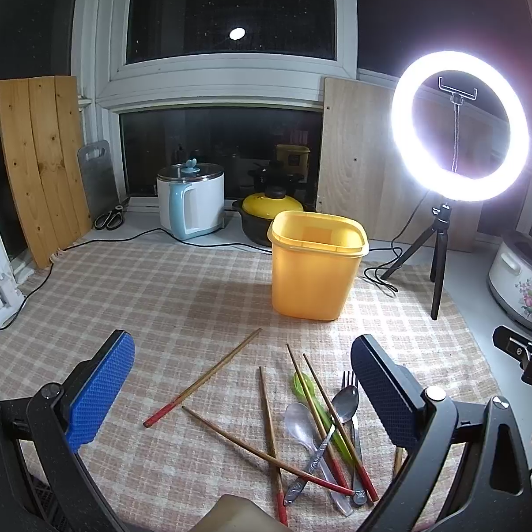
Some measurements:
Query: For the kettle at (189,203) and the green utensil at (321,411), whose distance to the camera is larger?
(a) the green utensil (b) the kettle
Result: (b) the kettle
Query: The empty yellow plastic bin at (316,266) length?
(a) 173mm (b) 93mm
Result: (a) 173mm
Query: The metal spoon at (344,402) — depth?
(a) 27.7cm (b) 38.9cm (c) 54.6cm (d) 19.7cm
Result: (a) 27.7cm
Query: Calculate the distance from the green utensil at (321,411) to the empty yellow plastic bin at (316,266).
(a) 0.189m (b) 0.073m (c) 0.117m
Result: (a) 0.189m
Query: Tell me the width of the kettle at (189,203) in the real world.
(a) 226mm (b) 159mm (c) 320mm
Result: (b) 159mm
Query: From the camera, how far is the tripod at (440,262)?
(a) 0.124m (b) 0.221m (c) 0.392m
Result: (c) 0.392m
